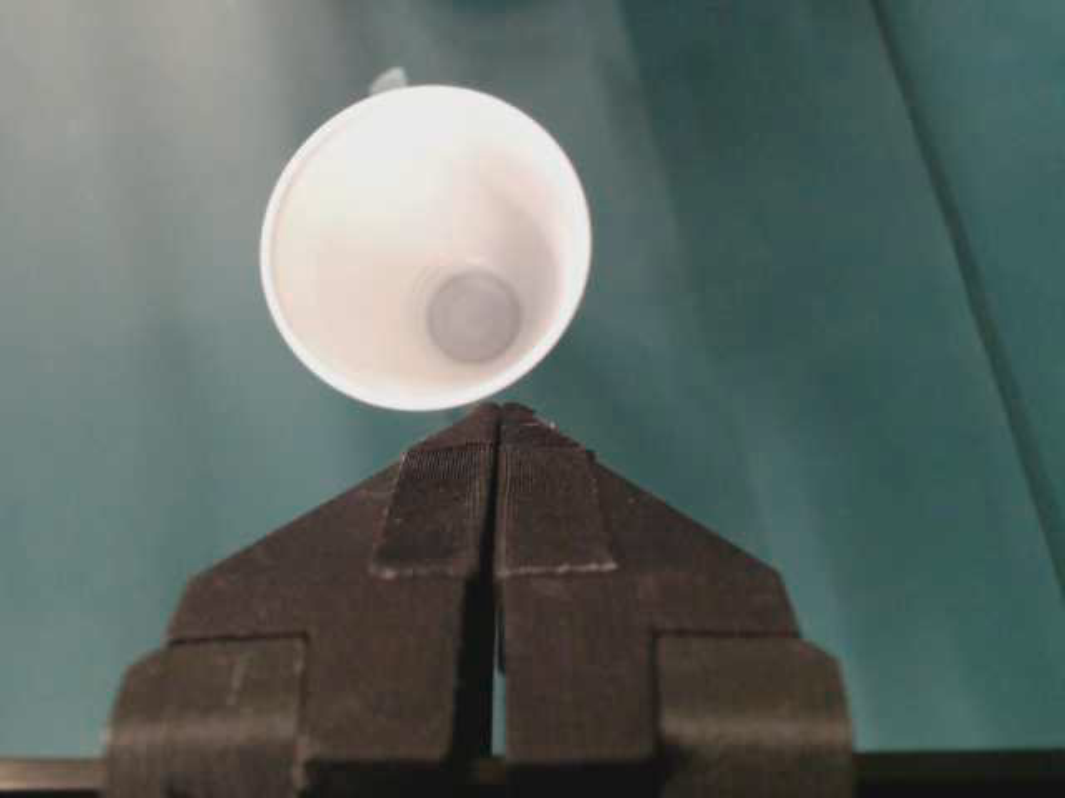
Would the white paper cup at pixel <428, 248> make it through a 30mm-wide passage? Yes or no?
No.
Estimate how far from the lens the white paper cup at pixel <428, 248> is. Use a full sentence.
Seen from the camera, the white paper cup at pixel <428, 248> lies at a depth of 31.5cm.
